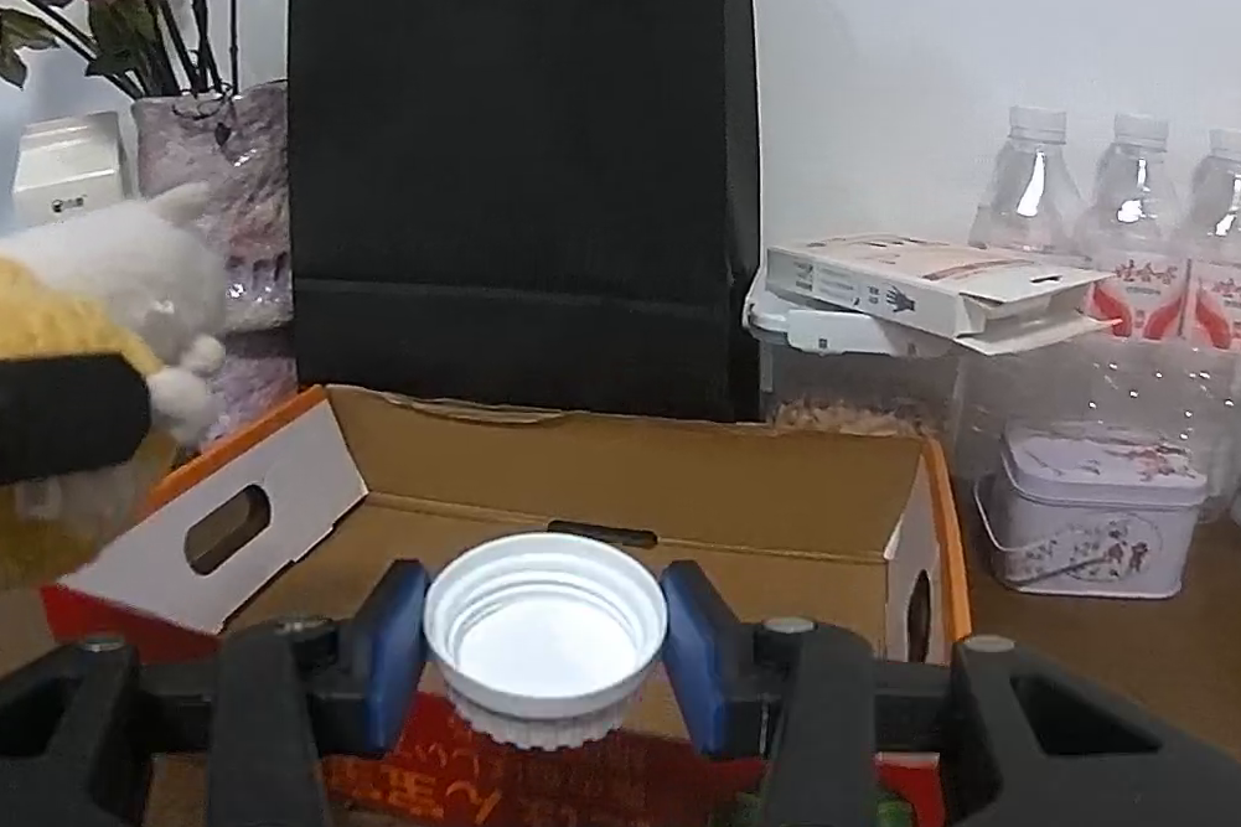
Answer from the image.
### Is the white cap seen at x=543, y=620 narrow enough for gripper fingers that max out at 0.02 meters? (yes/no)
no

### Relative to the cardboard box seen at x=604, y=475, is the white cap seen at x=543, y=620 farther from or closer to the camera?
closer

